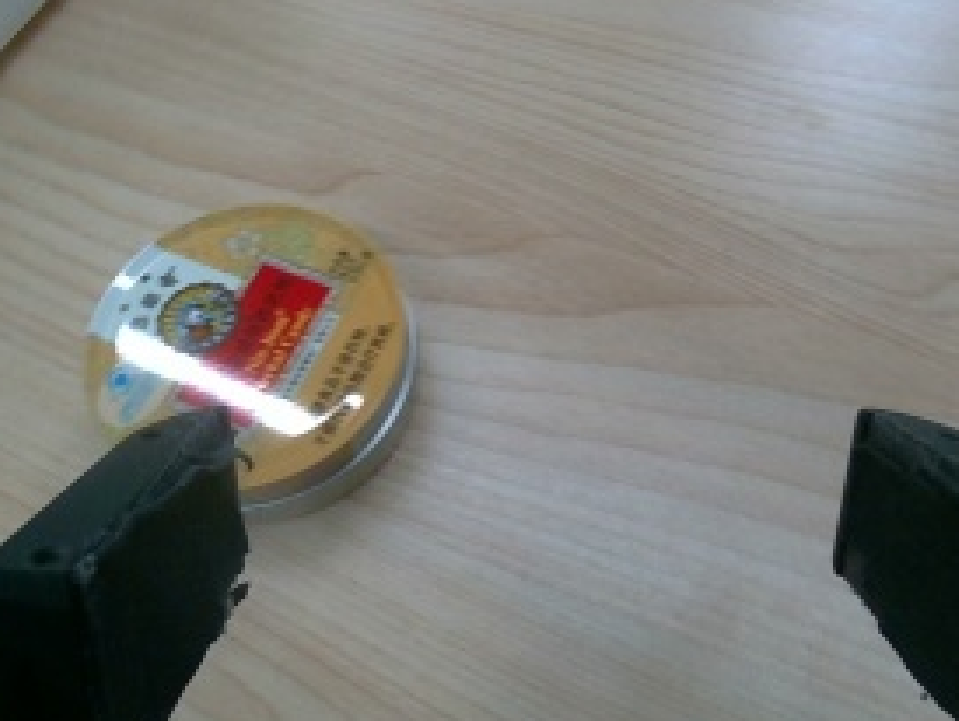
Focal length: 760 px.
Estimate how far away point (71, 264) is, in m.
0.20
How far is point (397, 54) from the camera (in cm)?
22.4
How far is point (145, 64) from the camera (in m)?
0.23
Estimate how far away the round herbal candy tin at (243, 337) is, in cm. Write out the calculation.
Physical size ≈ 7.2 cm
Edge pixels: (125, 266), (398, 430)
Size in pixels = √((398 - 125)² + (430 - 266)²) = 318 px
Depth = focal length · physical size / size in pixels = 760 · 7.2 / 318 = 17.2 cm
